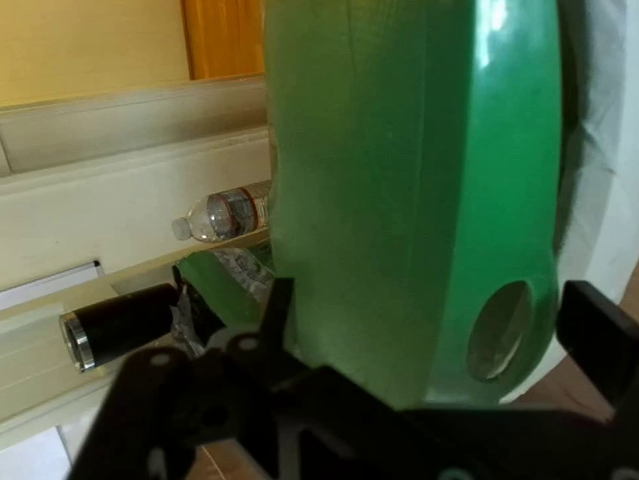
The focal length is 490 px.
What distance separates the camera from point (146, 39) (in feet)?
9.064

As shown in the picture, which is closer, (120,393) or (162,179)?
(120,393)

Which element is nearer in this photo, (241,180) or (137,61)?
(241,180)

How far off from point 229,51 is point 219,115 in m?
0.655

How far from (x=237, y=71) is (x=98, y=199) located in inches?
43.58

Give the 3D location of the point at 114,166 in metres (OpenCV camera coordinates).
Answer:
(-0.756, -0.271, 1.825)

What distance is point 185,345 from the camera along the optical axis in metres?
0.644

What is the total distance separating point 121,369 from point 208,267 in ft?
1.613

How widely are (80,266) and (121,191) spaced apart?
319 mm

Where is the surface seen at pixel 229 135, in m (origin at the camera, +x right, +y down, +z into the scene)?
(-0.386, -0.451, 2.130)

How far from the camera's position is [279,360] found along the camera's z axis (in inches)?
4.30

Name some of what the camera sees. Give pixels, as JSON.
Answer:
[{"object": "lid", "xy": [368, 201]}]

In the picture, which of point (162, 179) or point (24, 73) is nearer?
point (162, 179)

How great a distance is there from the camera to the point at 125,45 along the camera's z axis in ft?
8.876

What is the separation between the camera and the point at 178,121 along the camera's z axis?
77.80 inches

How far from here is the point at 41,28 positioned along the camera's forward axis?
8.018 ft

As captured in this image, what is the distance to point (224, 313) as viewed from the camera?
1.824 ft

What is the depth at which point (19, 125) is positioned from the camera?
5.258ft
